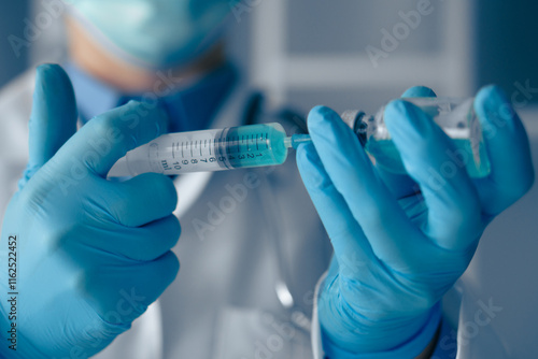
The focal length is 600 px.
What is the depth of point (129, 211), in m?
0.273
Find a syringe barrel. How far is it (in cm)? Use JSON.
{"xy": [206, 152], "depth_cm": 27.7}
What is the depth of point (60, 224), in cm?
26.7
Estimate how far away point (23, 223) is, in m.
0.271
